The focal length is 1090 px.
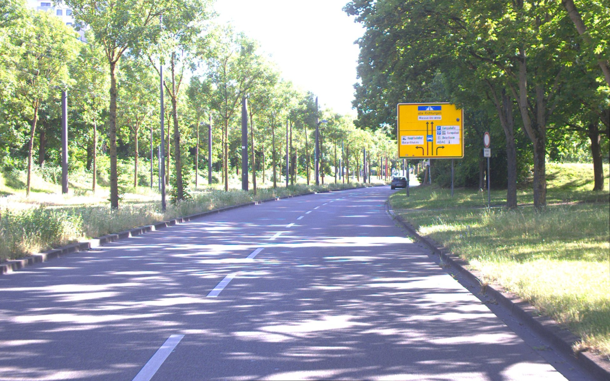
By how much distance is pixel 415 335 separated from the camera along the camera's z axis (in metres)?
10.2

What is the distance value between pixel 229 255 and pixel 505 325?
9.37 metres

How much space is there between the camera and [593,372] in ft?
26.6

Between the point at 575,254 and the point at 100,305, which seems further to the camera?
the point at 575,254

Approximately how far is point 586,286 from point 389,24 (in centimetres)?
1593

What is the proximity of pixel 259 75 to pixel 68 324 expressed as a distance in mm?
43321

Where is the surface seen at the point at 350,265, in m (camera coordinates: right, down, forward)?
(0.79, 1.30, 18.02)

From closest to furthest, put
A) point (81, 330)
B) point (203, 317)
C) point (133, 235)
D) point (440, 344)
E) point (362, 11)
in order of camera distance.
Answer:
point (440, 344), point (81, 330), point (203, 317), point (133, 235), point (362, 11)

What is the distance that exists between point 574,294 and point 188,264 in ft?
25.8

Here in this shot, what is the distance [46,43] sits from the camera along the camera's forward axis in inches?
2014

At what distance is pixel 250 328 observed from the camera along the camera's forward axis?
10.6 m

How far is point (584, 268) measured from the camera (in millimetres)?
14958

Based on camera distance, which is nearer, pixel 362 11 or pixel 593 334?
pixel 593 334

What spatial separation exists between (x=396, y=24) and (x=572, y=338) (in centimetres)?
1929

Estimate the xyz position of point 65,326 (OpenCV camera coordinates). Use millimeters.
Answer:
(-2302, 1350, 10564)

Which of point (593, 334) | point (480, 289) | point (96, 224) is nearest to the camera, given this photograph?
point (593, 334)

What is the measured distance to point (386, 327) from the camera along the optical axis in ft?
34.7

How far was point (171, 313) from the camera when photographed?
38.2ft

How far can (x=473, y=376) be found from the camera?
27.1 feet

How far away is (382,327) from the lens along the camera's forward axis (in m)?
10.8

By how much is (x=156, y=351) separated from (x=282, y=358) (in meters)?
1.13

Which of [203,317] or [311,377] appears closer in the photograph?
[311,377]

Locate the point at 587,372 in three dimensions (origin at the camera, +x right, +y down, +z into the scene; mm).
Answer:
(2150, 1395, 8211)
